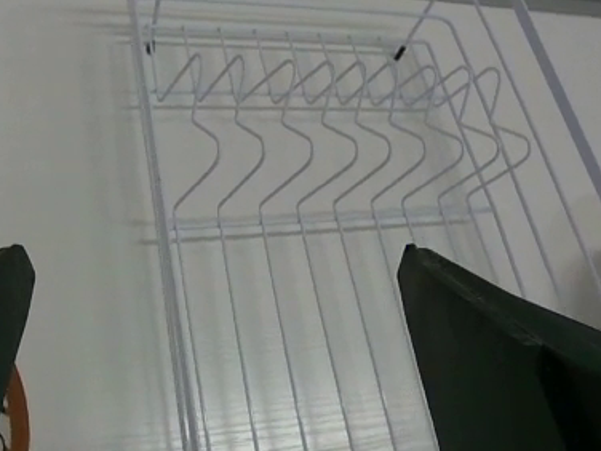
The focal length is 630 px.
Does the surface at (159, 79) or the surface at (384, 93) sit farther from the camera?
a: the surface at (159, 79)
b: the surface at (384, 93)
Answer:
b
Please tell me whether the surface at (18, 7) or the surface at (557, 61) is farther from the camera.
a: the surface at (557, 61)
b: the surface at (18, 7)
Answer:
a
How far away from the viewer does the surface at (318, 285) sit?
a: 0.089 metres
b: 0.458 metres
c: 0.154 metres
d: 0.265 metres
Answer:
b
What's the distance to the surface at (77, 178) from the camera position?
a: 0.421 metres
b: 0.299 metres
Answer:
a
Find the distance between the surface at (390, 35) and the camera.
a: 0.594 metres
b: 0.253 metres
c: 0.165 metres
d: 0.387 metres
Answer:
a
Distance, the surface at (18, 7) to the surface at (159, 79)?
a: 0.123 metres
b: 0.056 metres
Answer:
a
